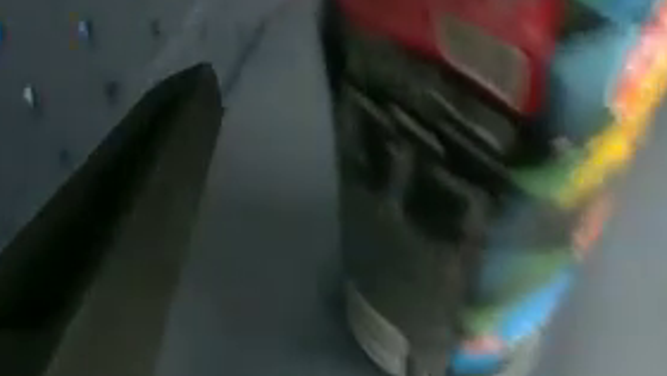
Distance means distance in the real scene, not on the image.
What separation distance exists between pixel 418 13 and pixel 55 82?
132 millimetres

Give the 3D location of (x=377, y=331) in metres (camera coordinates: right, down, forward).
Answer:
(0.012, 0.038, 0.208)

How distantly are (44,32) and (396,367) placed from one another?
125 millimetres

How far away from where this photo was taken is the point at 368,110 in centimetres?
13.2

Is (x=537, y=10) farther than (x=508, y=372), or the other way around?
(x=508, y=372)

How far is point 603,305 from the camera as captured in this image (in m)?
0.26

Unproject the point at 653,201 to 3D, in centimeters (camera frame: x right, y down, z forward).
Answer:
(11.8, 0.6, 27.6)

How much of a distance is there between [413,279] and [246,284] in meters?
0.11

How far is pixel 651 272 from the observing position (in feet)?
0.86

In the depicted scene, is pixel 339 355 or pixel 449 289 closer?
pixel 449 289

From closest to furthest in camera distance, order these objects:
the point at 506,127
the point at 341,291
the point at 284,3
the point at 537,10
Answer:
the point at 537,10, the point at 506,127, the point at 341,291, the point at 284,3

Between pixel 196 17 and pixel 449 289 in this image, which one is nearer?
pixel 449 289

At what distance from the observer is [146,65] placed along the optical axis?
24.9 centimetres

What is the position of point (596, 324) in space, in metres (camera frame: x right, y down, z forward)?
(0.087, 0.046, 0.253)

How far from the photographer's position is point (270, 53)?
0.32 meters

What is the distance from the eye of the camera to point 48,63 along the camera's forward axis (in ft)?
0.67

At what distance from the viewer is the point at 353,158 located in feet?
0.49

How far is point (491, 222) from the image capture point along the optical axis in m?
0.14

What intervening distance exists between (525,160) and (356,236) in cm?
6.3

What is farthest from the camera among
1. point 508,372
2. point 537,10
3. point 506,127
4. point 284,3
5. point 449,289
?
point 284,3

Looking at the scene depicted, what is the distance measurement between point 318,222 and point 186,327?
5.4 cm

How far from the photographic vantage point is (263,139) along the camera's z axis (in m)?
0.30

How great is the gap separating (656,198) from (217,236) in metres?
0.16
